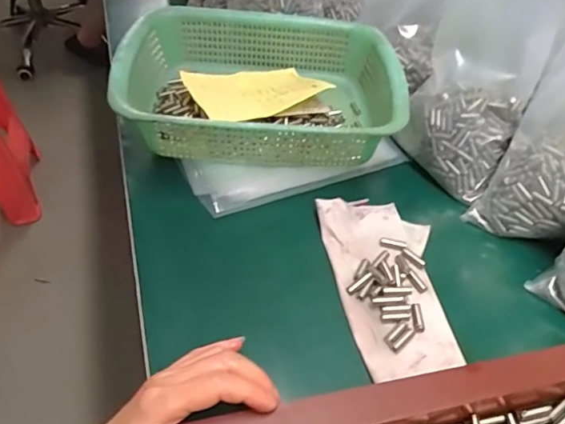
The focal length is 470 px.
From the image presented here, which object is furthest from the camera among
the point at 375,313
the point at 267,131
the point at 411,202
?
the point at 411,202

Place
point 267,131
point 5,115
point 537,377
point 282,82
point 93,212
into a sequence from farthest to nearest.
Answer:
point 93,212, point 5,115, point 282,82, point 267,131, point 537,377

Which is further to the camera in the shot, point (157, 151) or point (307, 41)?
point (307, 41)

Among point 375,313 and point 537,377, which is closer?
point 537,377

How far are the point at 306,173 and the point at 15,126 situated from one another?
1.263m

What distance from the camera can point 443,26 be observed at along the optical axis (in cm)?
47.0

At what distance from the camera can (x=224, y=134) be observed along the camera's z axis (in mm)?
458

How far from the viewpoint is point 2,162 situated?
1.290m

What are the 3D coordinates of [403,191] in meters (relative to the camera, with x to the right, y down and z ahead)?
(0.136, -0.023, 0.517)

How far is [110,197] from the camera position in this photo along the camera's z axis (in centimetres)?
181.0

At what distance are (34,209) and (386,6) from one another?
122.8 centimetres

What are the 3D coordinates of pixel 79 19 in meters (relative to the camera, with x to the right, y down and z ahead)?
(-0.794, -0.760, 1.913)

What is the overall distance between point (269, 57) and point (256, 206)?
240mm

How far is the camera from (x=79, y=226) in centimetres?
184.8

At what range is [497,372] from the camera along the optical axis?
1.064ft

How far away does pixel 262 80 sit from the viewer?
1.903ft

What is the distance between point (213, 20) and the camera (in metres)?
0.566

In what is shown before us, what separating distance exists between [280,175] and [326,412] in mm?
261

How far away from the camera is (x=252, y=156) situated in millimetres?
488

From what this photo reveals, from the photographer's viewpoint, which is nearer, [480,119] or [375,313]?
[375,313]

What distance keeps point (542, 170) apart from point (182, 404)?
0.368 metres

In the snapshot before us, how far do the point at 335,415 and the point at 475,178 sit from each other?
1.031 feet

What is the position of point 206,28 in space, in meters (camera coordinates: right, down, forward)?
(-0.091, -0.223, 0.576)
